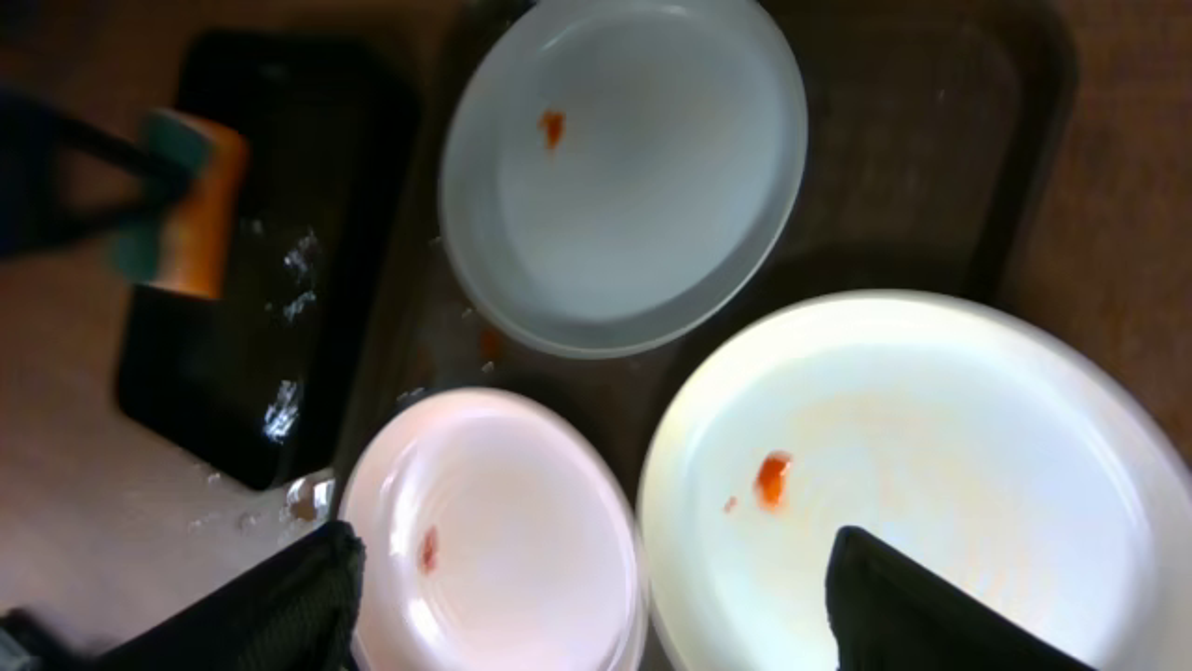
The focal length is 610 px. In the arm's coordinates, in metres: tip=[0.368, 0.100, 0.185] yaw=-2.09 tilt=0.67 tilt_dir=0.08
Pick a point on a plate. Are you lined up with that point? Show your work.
Plate: pixel (626, 136)
Spot straight below the gripper: (766, 455)
Offset right in the image ≈ -0.066 m
Offset up in the image ≈ 0.158 m
Image right, in the arm's axes = (cos(yaw), sin(yaw)) = (cos(-2.09), sin(-2.09)) = (-0.496, -0.868)
Image up, in the arm's axes = (-sin(yaw), cos(yaw)) = (0.868, -0.496)
Move = offset right × image right + offset up × image up = -0.066 × (-0.496, -0.868) + 0.158 × (0.868, -0.496) = (0.170, -0.021) m
Goal = tip + move = (0.368, 0.100) + (0.170, -0.021) = (0.538, 0.079) m
Length of the move = √(0.170² + (-0.021)²) = 0.171 m
Lined up (within 0.02 m)? 0.171 ≥ 0.02, so no
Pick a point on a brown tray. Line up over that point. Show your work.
Brown tray: pixel (937, 75)
Spot straight below the gripper: (766, 455)
Offset right in the image ≈ 0.074 m
Offset up in the image ≈ 0.160 m
Image right, in the arm's axes = (cos(yaw), sin(yaw)) = (cos(-2.09), sin(-2.09)) = (-0.496, -0.868)
Image up, in the arm's axes = (-sin(yaw), cos(yaw)) = (0.868, -0.496)
Move = offset right × image right + offset up × image up = 0.074 × (-0.496, -0.868) + 0.160 × (0.868, -0.496) = (0.102, -0.144) m
Goal = tip + move = (0.368, 0.100) + (0.102, -0.144) = (0.470, -0.044) m
Length of the move = √(0.102² + (-0.144)²) = 0.176 m
Lined up already (within 0.02 m)? 0.176 ≥ 0.02, so no
